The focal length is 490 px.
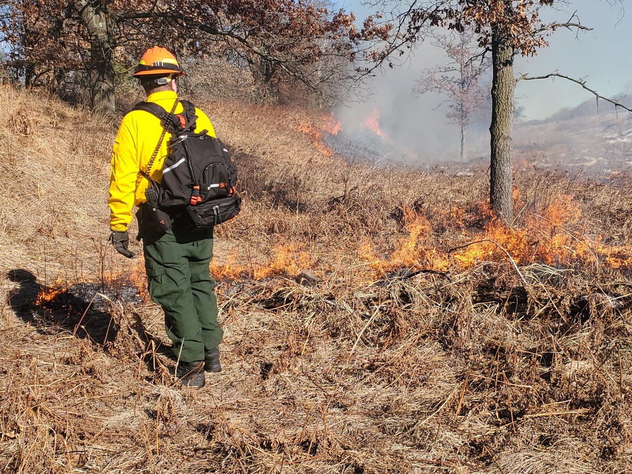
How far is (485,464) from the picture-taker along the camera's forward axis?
273 centimetres

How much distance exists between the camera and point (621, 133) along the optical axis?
26.9 metres

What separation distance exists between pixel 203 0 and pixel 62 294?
762 cm

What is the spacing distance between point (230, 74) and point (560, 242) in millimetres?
20928

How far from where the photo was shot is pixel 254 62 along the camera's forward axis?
36.4 ft

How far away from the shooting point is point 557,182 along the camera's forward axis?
10.1 meters

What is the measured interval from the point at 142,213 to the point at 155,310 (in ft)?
5.16

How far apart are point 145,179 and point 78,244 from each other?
3940mm

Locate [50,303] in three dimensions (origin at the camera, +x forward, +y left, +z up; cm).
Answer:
(475, 257, -65)

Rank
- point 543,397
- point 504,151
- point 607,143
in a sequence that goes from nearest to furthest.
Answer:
point 543,397, point 504,151, point 607,143

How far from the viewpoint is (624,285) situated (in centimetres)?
421

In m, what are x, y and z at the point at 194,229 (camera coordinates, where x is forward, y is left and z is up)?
(3.43, 0.85, 0.06)

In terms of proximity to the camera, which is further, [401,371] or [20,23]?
[20,23]

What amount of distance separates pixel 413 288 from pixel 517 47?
13.4ft

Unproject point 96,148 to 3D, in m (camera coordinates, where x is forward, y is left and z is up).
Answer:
(9.62, 4.31, 1.73)

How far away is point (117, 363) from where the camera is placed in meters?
3.84

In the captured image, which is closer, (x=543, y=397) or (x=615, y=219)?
(x=543, y=397)

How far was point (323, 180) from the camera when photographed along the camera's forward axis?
39.4 ft

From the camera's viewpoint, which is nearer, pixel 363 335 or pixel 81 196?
pixel 363 335

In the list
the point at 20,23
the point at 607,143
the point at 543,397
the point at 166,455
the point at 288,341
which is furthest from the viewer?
the point at 607,143

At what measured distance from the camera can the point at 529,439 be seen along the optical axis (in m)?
2.92

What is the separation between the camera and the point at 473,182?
11.4 m

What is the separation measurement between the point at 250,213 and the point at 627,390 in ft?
20.3
